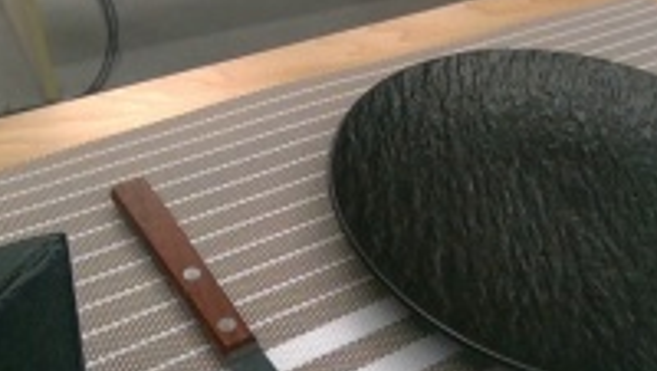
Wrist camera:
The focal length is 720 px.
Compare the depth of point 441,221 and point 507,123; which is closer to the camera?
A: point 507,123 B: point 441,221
B
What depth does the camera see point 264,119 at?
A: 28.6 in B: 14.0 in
B
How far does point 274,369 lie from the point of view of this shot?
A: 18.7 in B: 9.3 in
B
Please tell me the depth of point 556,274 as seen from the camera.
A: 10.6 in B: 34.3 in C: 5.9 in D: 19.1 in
A
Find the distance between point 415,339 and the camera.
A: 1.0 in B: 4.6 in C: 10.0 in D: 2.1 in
C
